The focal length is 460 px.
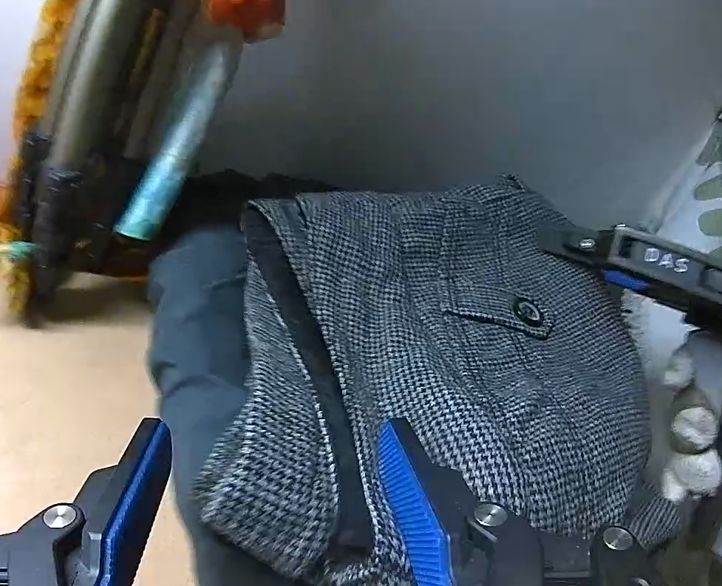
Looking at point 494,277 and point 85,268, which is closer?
point 85,268

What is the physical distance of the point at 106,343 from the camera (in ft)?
0.597

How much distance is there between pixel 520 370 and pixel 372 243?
9.0 cm

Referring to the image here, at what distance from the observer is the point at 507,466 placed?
127mm

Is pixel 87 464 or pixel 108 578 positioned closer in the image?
pixel 108 578

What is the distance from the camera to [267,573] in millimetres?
99

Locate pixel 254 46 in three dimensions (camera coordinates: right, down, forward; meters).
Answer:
(-0.056, -0.146, 0.232)

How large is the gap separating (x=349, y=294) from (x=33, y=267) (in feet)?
0.473

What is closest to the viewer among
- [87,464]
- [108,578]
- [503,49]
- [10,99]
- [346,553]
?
[108,578]

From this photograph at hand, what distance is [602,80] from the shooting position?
13.02 inches

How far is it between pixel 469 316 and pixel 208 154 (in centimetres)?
18.7

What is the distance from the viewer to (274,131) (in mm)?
274

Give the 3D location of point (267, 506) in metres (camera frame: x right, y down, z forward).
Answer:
(-0.019, 0.046, 0.089)

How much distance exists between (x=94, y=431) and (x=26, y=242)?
0.317ft

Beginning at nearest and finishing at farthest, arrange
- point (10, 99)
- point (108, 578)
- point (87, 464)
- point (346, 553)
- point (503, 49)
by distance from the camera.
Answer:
point (108, 578)
point (346, 553)
point (87, 464)
point (10, 99)
point (503, 49)

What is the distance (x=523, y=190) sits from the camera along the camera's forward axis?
0.265 metres

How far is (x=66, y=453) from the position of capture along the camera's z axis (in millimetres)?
138

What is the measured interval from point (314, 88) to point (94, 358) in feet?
0.670

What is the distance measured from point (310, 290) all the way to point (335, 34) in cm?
16.7

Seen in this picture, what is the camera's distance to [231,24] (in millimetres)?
162

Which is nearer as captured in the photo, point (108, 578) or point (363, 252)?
point (108, 578)

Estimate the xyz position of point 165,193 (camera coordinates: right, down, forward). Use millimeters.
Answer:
(-87, -46, 186)

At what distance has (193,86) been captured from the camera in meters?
0.175
